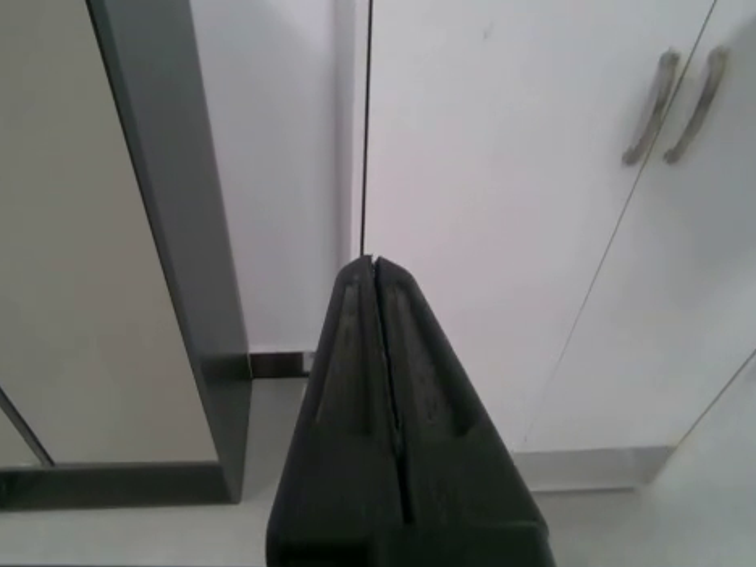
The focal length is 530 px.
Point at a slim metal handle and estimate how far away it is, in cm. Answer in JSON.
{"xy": [667, 58], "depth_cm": 37.1}
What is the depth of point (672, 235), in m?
0.485
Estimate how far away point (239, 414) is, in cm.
83.6
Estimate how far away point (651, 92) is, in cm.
39.1
